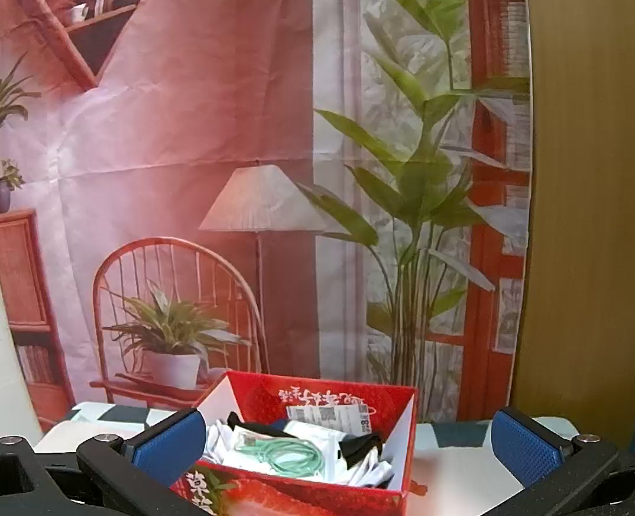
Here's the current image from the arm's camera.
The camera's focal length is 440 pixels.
Is the printed backdrop @ column 192, row 159 in excess of 60 in from the lens? (yes/no)
=> No.
How much is the distance from the printed backdrop @ column 192, row 159 to the spot at pixel column 386, row 398? Answer in a sentence.
=> The spot at pixel column 386, row 398 lies at a distance from the printed backdrop @ column 192, row 159 of about 21.6 in.
The spot at pixel column 386, row 398 — depth? Answer in a sentence.
=> From where the picture was taken, the spot at pixel column 386, row 398 is about 24.2 in away.
